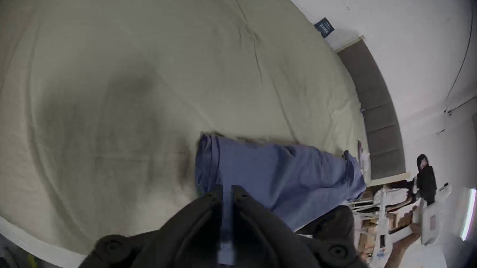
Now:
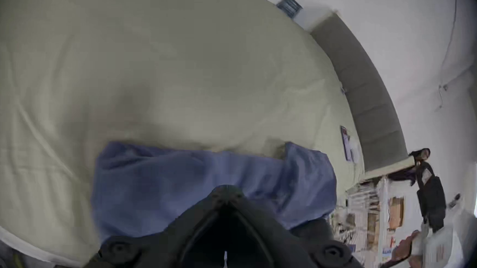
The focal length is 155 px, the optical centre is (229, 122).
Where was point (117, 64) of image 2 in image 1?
[265, 83]
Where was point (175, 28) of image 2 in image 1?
[283, 56]
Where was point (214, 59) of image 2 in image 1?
[304, 86]
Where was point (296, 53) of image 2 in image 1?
[334, 77]
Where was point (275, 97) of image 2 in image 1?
[329, 116]
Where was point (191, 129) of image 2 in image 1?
[303, 137]
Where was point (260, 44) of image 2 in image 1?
[318, 71]
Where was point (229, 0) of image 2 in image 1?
[294, 26]
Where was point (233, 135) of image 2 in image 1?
[317, 142]
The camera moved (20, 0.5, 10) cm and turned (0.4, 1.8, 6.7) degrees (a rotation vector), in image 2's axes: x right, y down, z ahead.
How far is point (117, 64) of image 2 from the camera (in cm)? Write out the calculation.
Same point in image 1: (265, 83)
Lens distortion: too large to triangulate
Depth by eye ≈ 16.6 cm
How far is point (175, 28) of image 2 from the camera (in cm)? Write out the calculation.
Same point in image 1: (283, 56)
Lens distortion: too large to triangulate
Depth by eye ≈ 24.3 cm
